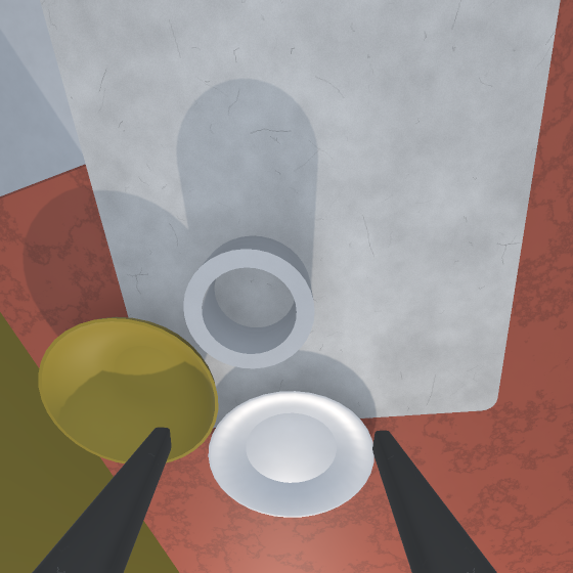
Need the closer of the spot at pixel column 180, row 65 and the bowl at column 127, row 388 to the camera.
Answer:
the spot at pixel column 180, row 65
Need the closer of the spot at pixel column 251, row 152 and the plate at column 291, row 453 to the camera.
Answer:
the spot at pixel column 251, row 152
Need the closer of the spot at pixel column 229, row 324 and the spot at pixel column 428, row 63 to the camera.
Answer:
the spot at pixel column 428, row 63
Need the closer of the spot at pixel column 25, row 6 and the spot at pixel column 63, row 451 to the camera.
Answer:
the spot at pixel column 63, row 451
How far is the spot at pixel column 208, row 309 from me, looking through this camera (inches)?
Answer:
about 11.3 in
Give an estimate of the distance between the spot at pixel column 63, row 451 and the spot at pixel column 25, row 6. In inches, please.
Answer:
about 44.9 in
